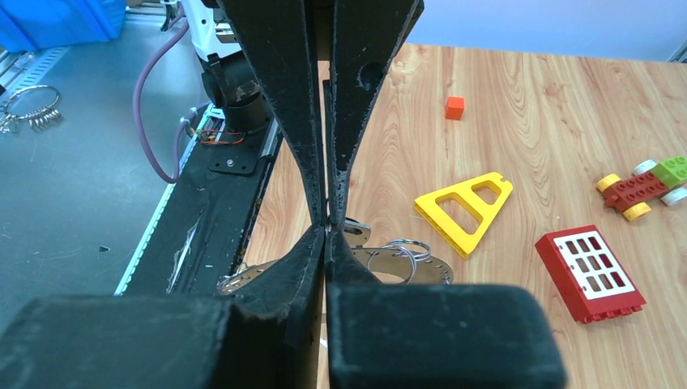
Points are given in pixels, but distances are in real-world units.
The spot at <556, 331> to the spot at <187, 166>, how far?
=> 52.0 centimeters
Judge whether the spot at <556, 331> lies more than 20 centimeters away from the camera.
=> yes
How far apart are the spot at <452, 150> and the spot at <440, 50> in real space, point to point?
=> 24.8 centimeters
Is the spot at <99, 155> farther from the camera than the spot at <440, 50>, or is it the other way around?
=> the spot at <440, 50>
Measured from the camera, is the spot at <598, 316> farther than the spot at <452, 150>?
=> no
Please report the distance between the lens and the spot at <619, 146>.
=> 52.2 centimeters
